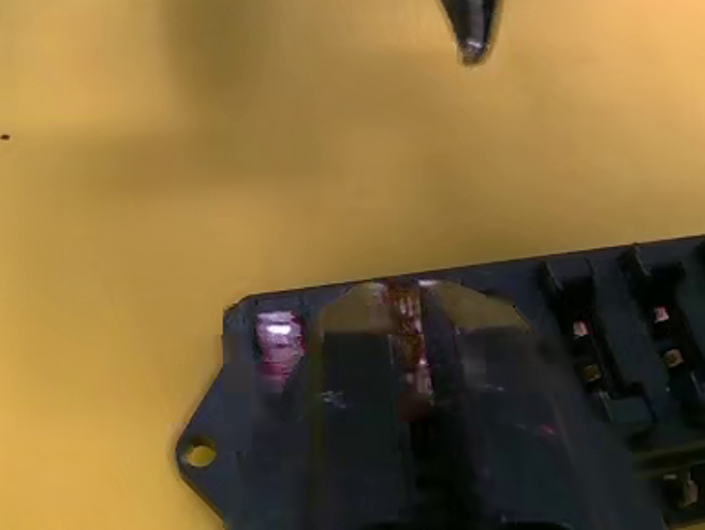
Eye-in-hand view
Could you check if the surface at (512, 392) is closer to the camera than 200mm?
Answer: Yes.
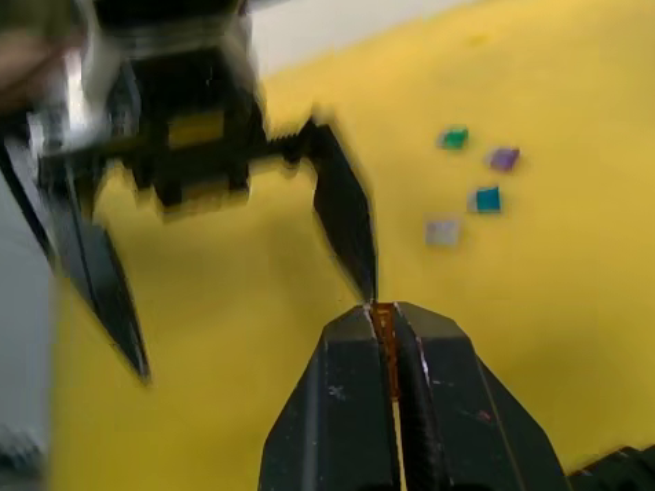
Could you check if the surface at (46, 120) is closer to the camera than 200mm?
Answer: Yes.
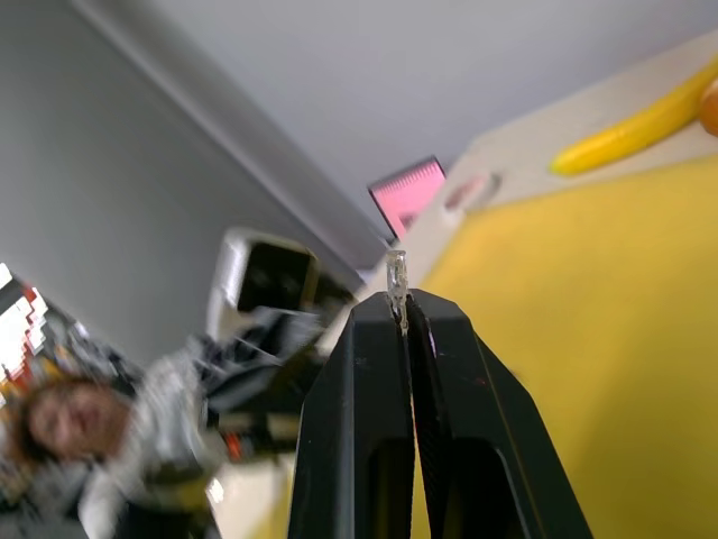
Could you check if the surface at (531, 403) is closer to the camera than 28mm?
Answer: No.
